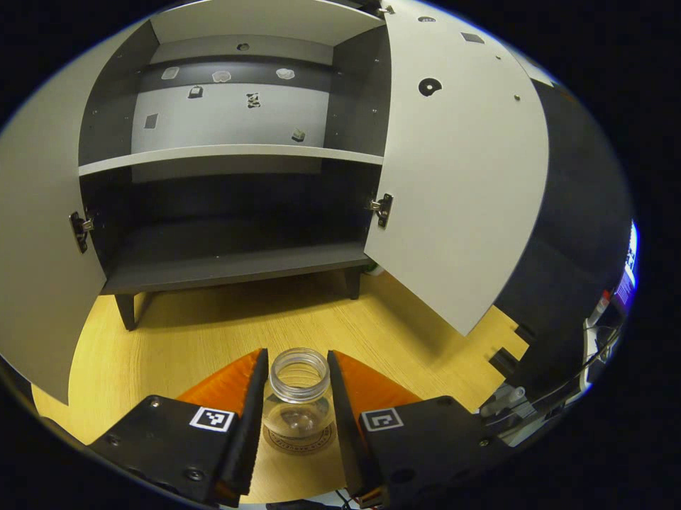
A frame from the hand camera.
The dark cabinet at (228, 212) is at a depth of 47.3 cm.
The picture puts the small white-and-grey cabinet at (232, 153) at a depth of 21.9 cm.
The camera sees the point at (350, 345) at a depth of 34.5 cm.
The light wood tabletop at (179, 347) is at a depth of 25.7 cm.
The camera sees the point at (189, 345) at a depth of 26.6 cm.
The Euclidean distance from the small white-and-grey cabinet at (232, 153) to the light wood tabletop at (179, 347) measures 32.9 cm.
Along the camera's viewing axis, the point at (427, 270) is 27.9 cm out.
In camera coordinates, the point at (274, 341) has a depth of 32.1 cm.
